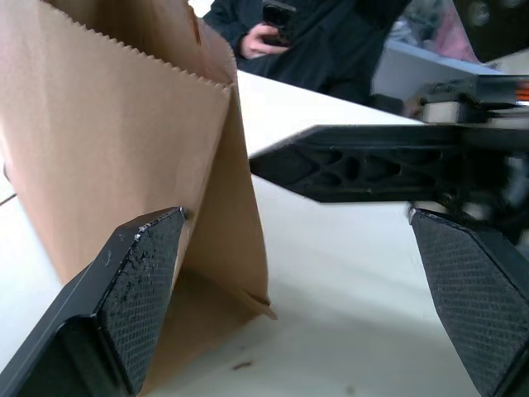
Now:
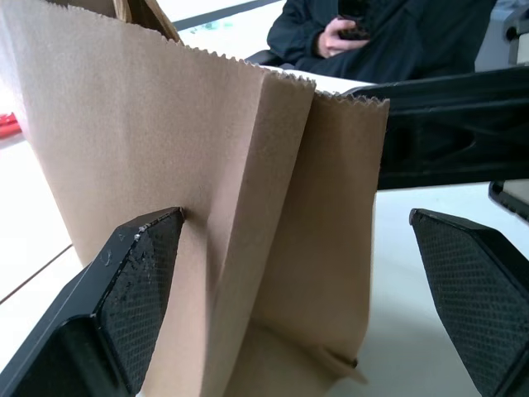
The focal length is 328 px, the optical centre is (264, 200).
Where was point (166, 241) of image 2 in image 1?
on the gripper
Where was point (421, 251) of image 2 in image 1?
on the gripper
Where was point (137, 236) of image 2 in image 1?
on the gripper
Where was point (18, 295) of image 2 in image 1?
out of view
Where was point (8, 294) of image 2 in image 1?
out of view
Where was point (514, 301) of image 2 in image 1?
on the gripper
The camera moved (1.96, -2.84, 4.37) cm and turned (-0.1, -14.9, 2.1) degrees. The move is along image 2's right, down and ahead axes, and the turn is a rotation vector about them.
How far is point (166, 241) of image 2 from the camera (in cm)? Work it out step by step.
Same point in image 1: it moves with the camera, so can't triangulate
Depth by eye ≈ 8.2 cm
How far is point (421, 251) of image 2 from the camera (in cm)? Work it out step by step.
Same point in image 1: it moves with the camera, so can't triangulate
Depth by eye ≈ 9.3 cm
